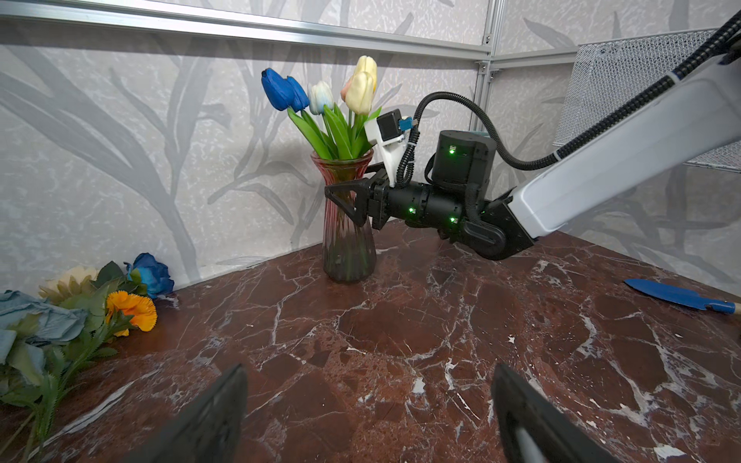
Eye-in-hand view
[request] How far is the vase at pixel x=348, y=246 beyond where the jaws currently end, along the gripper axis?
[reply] approximately 324mm
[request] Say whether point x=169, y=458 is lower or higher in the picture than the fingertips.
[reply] lower
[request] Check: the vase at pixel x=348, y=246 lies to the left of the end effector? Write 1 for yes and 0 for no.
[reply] 1
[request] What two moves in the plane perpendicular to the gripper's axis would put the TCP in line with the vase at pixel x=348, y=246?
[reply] 30mm to the left; 134mm down
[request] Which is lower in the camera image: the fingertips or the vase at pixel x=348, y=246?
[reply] the fingertips
